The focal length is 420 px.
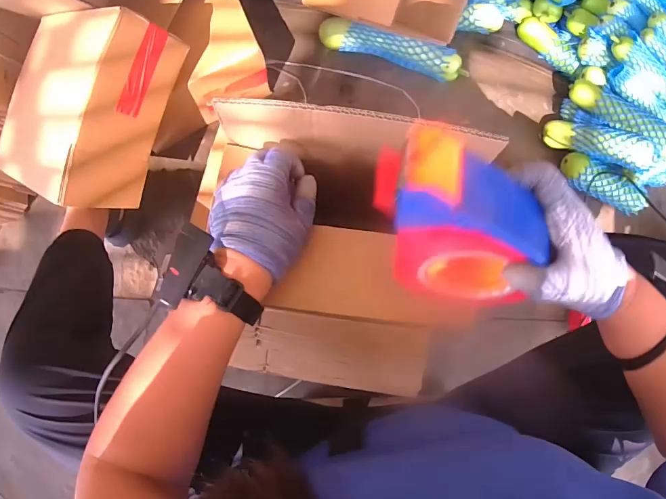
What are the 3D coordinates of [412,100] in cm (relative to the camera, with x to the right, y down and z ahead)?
(15.5, -31.1, 81.5)

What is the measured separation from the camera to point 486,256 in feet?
0.911

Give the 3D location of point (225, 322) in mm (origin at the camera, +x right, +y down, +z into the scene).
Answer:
(-92, 59, 340)

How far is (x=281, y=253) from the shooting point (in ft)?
1.200

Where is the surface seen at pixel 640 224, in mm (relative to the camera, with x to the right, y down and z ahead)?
(698, -72, 766)

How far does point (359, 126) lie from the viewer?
362 millimetres

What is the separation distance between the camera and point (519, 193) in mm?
284

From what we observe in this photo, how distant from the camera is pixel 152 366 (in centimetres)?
31.7

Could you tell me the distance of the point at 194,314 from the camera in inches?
13.03

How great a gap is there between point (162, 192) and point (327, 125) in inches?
20.70

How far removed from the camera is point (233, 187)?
0.382 metres

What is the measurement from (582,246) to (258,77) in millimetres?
650

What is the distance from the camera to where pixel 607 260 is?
0.270 m

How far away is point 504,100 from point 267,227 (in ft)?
2.284

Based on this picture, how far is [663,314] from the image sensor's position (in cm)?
26.7

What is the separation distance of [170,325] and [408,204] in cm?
22.2
